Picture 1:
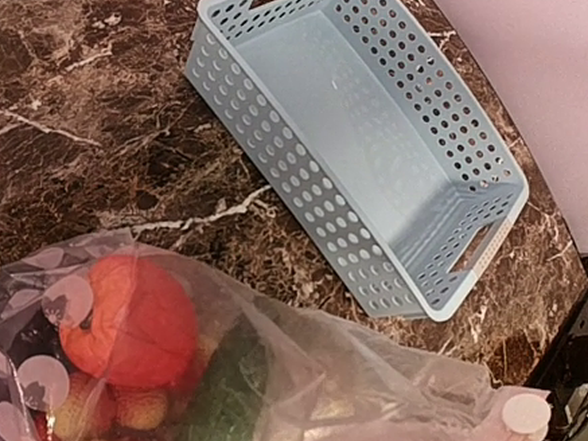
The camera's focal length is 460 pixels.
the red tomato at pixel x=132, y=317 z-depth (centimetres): 19.3
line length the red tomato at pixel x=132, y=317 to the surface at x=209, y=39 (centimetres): 21.3
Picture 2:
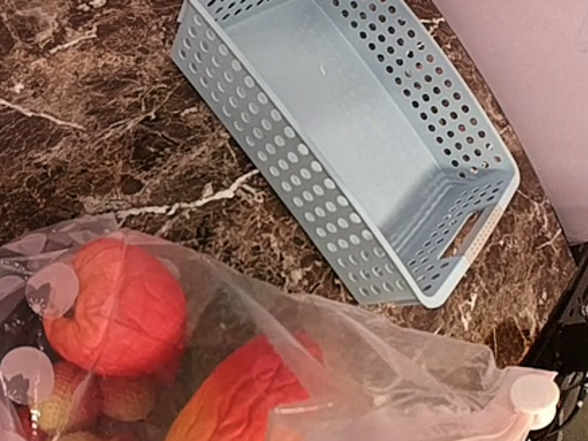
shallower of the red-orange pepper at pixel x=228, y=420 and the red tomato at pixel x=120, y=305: red-orange pepper
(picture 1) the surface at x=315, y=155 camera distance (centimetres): 31.0
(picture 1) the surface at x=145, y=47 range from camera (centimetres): 36.6
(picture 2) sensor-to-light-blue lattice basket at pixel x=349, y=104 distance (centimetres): 44.0
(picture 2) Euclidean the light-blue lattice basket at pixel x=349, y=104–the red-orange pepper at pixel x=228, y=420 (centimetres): 34.7
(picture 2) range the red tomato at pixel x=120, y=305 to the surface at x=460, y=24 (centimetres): 66.4
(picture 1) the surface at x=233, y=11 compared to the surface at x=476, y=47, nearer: surface at x=233, y=11
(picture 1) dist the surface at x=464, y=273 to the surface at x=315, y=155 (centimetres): 15.3
